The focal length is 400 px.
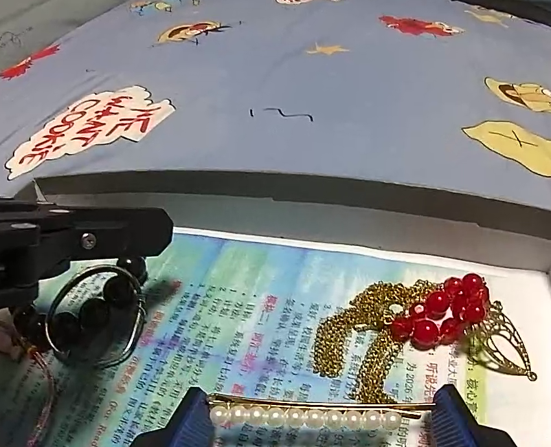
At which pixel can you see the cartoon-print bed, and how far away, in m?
[388, 117], 0.282 m

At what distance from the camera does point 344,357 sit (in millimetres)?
137

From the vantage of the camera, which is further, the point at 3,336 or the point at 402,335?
the point at 3,336

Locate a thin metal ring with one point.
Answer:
(95, 318)

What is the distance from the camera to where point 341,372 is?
132 mm

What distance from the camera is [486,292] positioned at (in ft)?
0.432

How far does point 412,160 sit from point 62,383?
22.2 cm

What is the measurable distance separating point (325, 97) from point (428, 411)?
0.262m

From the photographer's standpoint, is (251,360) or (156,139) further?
(156,139)

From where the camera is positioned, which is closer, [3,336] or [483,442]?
[483,442]

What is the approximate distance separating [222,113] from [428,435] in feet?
0.891

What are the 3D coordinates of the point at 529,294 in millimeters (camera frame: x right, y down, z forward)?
(108, 26, 143)

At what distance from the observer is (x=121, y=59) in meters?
0.493

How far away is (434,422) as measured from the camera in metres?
0.101

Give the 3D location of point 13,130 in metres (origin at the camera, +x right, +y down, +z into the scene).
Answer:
(-0.289, -0.115, 0.364)

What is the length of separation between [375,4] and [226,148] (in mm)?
580

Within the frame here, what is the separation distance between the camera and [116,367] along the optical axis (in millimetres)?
144

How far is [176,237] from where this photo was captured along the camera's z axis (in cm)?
19.9

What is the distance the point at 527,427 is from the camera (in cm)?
10.1

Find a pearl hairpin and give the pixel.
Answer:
(307,418)
